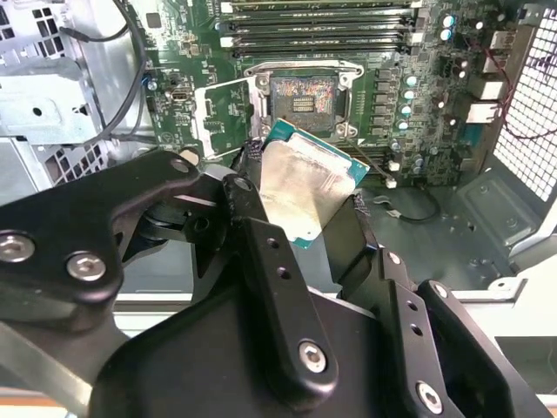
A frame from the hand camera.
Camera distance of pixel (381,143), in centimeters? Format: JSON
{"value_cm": 33.3}
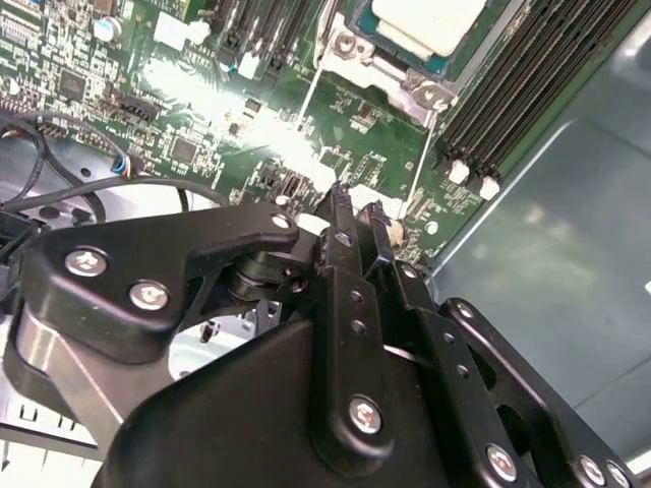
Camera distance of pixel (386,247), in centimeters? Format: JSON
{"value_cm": 14.1}
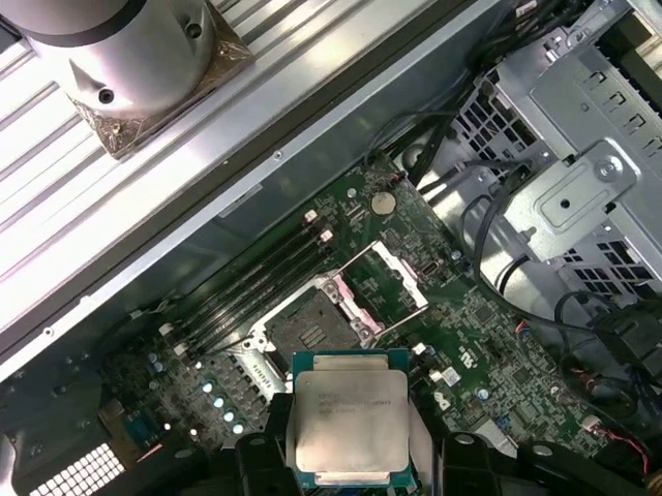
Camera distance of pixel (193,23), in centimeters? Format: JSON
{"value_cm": 34.7}
